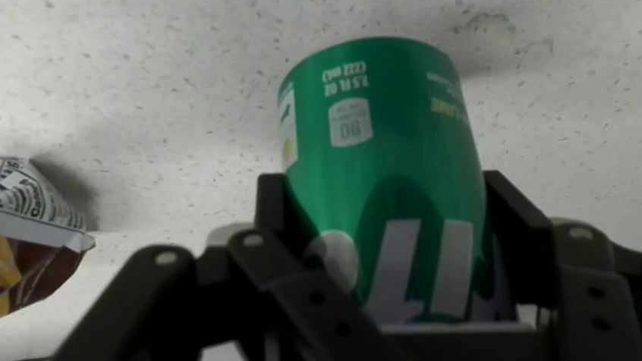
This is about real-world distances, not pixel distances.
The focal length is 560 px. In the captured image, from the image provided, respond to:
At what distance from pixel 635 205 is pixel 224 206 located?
0.264 meters

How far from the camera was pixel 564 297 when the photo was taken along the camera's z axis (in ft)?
0.325

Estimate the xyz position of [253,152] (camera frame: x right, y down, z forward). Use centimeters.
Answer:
(-3.2, -1.4, 26.5)

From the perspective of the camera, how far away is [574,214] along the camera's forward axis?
1.228 feet

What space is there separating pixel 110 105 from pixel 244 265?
0.138m

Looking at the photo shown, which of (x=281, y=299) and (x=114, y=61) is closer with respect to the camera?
(x=281, y=299)

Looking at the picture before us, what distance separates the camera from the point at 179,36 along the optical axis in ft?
0.649

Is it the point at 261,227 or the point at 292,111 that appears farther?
the point at 292,111

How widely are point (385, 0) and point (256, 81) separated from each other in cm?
6.0

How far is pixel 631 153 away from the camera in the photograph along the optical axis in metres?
0.318

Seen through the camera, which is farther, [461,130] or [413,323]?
[461,130]

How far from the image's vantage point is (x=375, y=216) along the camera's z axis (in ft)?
0.422

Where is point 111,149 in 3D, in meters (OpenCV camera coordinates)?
(-0.095, -0.014, 0.246)

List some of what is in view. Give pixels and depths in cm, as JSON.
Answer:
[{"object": "smooth green soda can", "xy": [387, 130], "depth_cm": 13.9}]

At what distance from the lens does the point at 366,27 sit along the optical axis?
208 mm

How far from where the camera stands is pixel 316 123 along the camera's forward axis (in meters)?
0.146

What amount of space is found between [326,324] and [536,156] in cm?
24.6

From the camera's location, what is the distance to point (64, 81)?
0.207 metres
